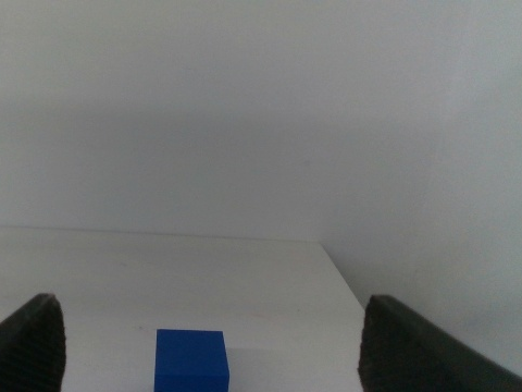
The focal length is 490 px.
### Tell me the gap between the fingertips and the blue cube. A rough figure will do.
23 centimetres

